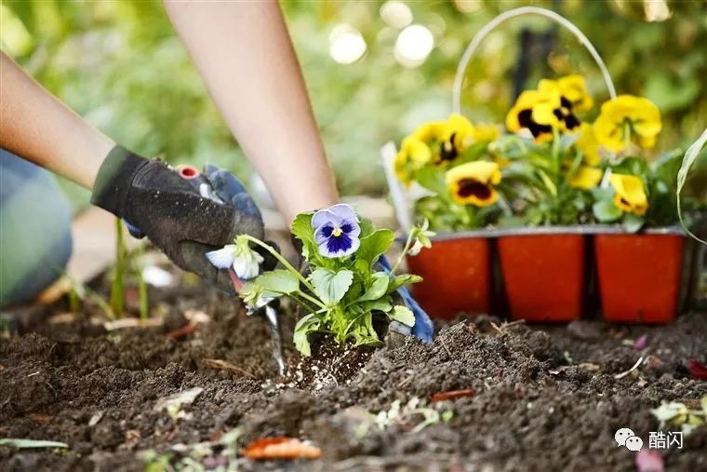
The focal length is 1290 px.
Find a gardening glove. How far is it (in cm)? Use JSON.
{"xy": [177, 209], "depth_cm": 129.8}
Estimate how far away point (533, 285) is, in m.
1.499
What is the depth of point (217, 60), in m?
1.372
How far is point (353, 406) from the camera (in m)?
1.120
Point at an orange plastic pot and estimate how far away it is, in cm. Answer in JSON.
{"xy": [639, 276], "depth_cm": 147.4}
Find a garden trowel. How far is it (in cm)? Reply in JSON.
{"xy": [262, 302], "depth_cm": 127.3}
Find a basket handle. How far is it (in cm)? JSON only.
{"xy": [517, 14], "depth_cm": 156.9}
